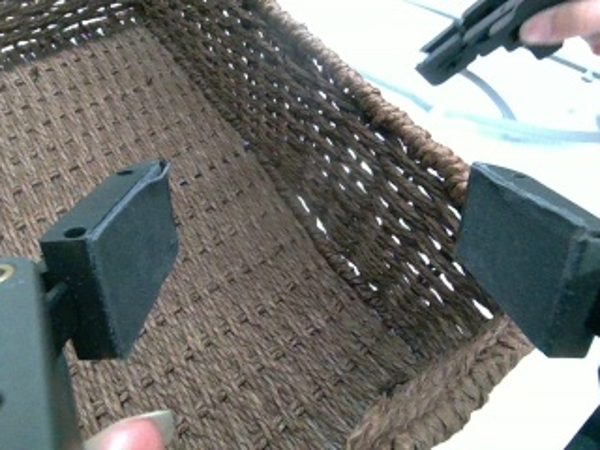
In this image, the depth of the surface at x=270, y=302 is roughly 23.3 centimetres.
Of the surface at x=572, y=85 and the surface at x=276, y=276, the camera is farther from the surface at x=572, y=85.
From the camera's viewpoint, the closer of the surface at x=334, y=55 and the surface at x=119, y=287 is the surface at x=119, y=287.
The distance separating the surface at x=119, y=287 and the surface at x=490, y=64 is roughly 40.4 centimetres.
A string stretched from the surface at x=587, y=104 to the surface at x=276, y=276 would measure 32.8 centimetres.
